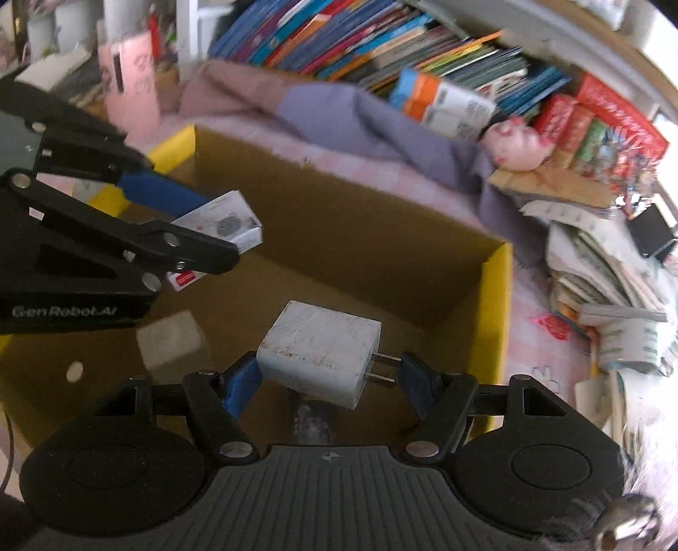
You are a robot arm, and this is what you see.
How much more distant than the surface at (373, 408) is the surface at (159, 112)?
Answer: 186 mm.
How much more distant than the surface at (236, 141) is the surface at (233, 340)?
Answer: 42 mm.
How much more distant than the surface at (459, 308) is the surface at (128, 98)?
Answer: 123 mm.
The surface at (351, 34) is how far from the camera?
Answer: 414 mm.
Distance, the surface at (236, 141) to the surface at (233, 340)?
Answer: 151 mm.
